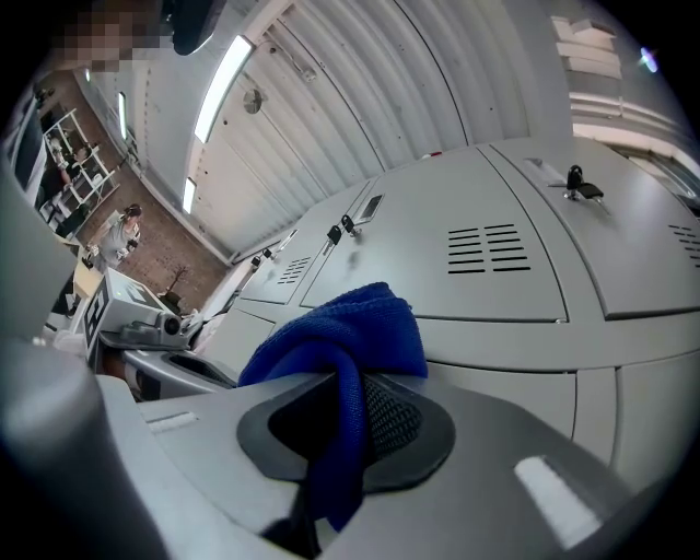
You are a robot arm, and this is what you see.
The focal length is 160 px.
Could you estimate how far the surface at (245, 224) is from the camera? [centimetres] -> I'd estimate 274.3 cm.
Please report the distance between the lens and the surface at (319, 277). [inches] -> Maybe 9.3 in.
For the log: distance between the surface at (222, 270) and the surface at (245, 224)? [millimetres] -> 1952 mm or so.
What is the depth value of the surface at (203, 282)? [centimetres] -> Estimated at 344.7 cm.
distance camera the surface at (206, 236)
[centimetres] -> Around 332.4 cm.
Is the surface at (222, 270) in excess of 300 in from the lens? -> Nope
